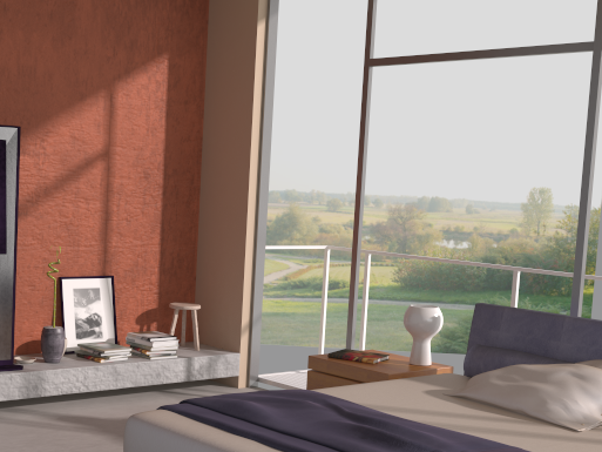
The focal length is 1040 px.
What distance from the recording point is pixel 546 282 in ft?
83.2

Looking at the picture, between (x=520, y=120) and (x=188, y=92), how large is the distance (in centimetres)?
1812

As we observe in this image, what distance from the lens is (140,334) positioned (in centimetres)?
751

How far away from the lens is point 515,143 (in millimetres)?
25143

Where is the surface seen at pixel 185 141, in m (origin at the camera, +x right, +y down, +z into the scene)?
(-0.89, -0.65, 8.08)

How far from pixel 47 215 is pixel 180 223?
3.91ft

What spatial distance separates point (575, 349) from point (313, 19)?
19979 millimetres

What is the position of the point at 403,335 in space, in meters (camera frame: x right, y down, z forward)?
(2.43, 2.62, 25.15)

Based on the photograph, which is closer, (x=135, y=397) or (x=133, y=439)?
(x=133, y=439)

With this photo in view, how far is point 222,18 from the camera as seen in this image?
803 centimetres

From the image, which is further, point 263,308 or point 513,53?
point 263,308

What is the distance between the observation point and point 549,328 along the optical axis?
5.57m

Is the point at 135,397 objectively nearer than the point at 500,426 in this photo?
No

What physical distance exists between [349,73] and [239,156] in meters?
17.2

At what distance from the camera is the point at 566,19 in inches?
988

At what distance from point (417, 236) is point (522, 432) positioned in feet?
67.8

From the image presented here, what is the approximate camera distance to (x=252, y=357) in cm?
790

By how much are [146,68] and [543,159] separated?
18731mm

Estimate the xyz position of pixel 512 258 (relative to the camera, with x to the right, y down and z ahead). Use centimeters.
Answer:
(497, 80, 2527)

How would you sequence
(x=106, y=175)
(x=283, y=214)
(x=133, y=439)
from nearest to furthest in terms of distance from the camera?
(x=133, y=439)
(x=106, y=175)
(x=283, y=214)

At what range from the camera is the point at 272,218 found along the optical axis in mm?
24787

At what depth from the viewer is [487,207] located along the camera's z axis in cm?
2517

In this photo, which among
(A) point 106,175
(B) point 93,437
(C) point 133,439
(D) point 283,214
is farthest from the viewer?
(D) point 283,214
